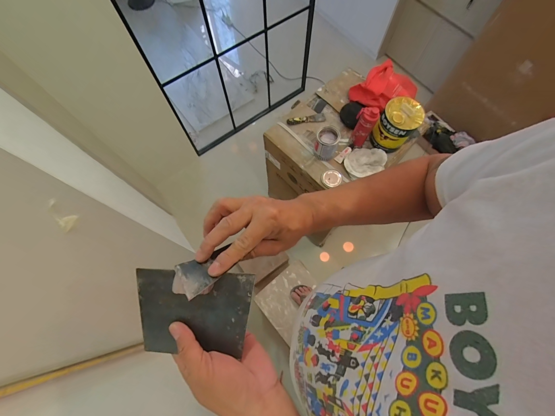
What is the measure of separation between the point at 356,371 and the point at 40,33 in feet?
7.248

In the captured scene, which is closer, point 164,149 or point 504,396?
point 504,396

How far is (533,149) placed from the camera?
0.665ft

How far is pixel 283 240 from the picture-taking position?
1.075 feet

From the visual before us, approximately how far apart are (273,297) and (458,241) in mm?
1161

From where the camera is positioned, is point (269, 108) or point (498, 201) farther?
point (269, 108)

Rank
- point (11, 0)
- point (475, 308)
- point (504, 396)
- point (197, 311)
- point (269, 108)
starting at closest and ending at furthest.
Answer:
point (504, 396) < point (475, 308) < point (197, 311) < point (11, 0) < point (269, 108)

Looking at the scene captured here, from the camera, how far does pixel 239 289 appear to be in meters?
0.287

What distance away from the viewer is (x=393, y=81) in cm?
114.5

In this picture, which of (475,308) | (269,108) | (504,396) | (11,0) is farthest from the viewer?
(269,108)

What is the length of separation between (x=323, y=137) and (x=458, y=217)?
933 millimetres

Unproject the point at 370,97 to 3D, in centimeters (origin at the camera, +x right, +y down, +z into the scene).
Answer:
(42.7, -50.5, 117.7)

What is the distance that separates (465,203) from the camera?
0.228 meters

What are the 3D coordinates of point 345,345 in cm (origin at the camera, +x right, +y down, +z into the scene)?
(7.5, 15.2, 28.4)

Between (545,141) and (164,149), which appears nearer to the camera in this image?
(545,141)

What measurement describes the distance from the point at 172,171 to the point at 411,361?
2027 millimetres

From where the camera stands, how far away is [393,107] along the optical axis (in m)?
1.022

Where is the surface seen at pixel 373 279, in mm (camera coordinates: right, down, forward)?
(115, 85, 308)

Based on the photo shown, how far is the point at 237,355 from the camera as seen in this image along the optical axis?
0.926 feet

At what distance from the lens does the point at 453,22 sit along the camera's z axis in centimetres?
182.0

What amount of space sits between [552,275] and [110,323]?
0.639 m

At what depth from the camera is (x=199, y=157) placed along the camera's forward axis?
2.033m

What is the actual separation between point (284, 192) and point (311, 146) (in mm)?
401
